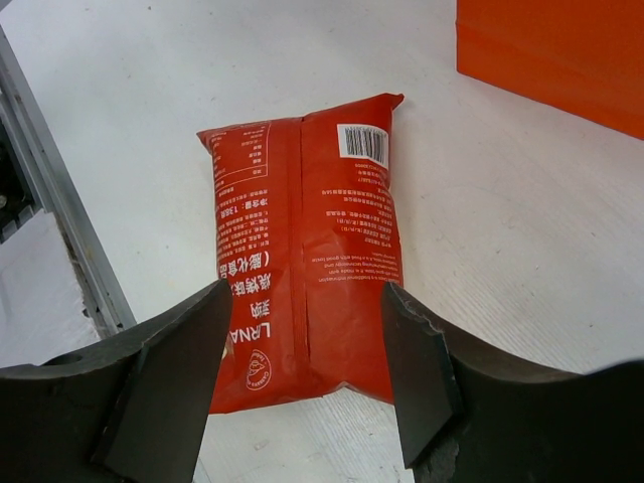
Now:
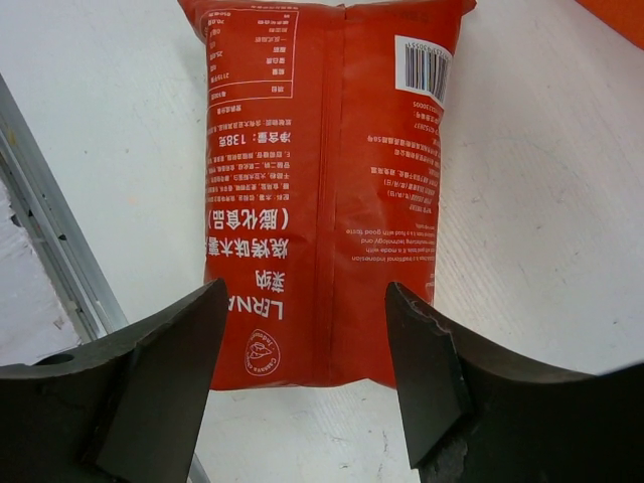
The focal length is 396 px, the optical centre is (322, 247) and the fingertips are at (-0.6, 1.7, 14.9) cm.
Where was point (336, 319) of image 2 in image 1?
[312, 330]
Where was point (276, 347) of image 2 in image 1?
[267, 361]
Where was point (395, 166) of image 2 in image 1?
[346, 209]
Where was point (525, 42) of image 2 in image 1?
[453, 116]
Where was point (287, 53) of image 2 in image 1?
[262, 148]
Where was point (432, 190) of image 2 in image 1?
[387, 228]
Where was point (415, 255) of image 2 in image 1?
[373, 274]
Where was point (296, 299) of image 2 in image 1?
[279, 318]
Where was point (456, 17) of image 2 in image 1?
[385, 106]
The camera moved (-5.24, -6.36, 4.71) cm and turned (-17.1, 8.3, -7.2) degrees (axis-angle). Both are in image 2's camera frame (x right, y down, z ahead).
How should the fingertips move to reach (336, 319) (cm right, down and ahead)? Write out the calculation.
In image 1: (312, 330)
Lens distortion: small
Without the rotation = (312, 330) rotated by (17.1, -8.3, 7.2) degrees = (251, 205)
Parallax in y = 205 - 319 = -114 px
Pixels from centre = 205 - 247 = -42 px
Depth = (focal length * move down - pixels from centre * move ahead) / parallax = (396 * (-6.36) - (-42) * 4.71) / (-114) = (-2518.56 - (-197.82)) / (-114) = -2320.74 / (-114) = 20.4 cm
Right of the camera = (x - centre x) * depth / focal length = (336 - 322) * 20.4 / 396 = 0.7 cm
Down from the camera = (y - centre y) * depth / focal length = (319 - 247) * 20.4 / 396 = 3.7 cm
Offset = (right, down, depth) - fingertips = (0.7, 3.7, 20.4) - (-0.6, 1.7, 14.9) = (1.3, 2.0, 5.5) cm
Is that point where the fingertips would close? no
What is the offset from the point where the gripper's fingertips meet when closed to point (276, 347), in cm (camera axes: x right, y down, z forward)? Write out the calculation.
In image 1: (267, 361)
Lens distortion: small
Without the rotation = (267, 361) rotated by (17.1, -8.3, 7.2) degrees = (203, 230)
Parallax in y = 230 - 347 = -117 px
Pixels from centre = 230 - 247 = -17 px
Depth = (focal length * move down - pixels from centre * move ahead) / parallax = (396 * (-6.36) - (-17) * 4.71) / (-117) = (-2518.56 - (-80.07)) / (-117) = -2438.49 / (-117) = 20.8 cm
Right of the camera = (x - centre x) * depth / focal length = (276 - 322) * 20.8 / 396 = -2.4 cm
Down from the camera = (y - centre y) * depth / focal length = (347 - 247) * 20.8 / 396 = 5.3 cm
Offset = (right, down, depth) - fingertips = (-2.4, 5.3, 20.8) - (-0.6, 1.7, 14.9) = (-1.8, 3.6, 5.9) cm
Is that point where the fingertips would close? no
